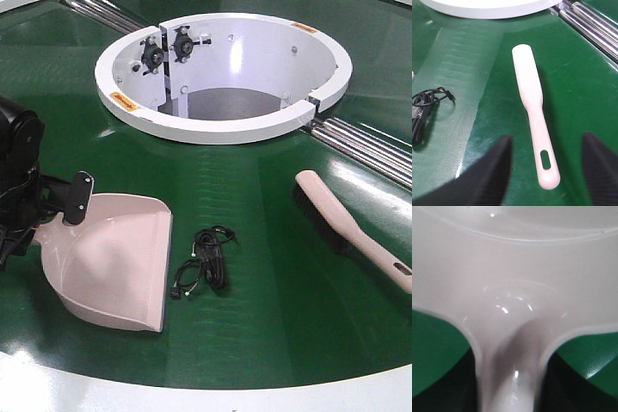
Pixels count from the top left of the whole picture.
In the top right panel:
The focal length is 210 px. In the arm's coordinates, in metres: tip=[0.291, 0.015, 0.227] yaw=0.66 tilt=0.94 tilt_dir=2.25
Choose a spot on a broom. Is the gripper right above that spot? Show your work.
Broom: pixel (529, 91)
Spot straight below the gripper: (545, 191)
Offset right in the picture ≈ -0.027 m
Offset up in the picture ≈ 0.156 m
Picture right, in the arm's axes = (cos(yaw), sin(yaw)) = (cos(0.66), sin(0.66)) = (0.790, 0.613)
Picture up, in the arm's axes = (-sin(yaw), cos(yaw)) = (-0.613, 0.790)
Move = offset right × picture right + offset up × picture up = -0.027 × (0.790, 0.613) + 0.156 × (-0.613, 0.790) = (-0.117, 0.107) m
Goal = tip + move = (0.291, 0.015) + (-0.117, 0.107) = (0.174, 0.122) m
Distance to move = √((-0.117)² + 0.107²) = 0.159 m
Lined up (within 0.02 m)? 0.159 ≥ 0.02, so no
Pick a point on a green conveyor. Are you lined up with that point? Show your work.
Green conveyor: pixel (593, 128)
Spot straight below the gripper: (545, 191)
Offset right in the picture ≈ 0.085 m
Offset up in the picture ≈ 0.115 m
Picture right, in the arm's axes = (cos(yaw), sin(yaw)) = (cos(0.66), sin(0.66)) = (0.790, 0.613)
Picture up, in the arm's axes = (-sin(yaw), cos(yaw)) = (-0.613, 0.790)
Move = offset right × picture right + offset up × picture up = 0.085 × (0.790, 0.613) + 0.115 × (-0.613, 0.790) = (-0.003, 0.143) m
Goal = tip + move = (0.291, 0.015) + (-0.003, 0.143) = (0.288, 0.158) m
Distance to move = √((-0.003)² + 0.143²) = 0.143 m
Lined up (within 0.02 m)? 0.143 ≥ 0.02, so no
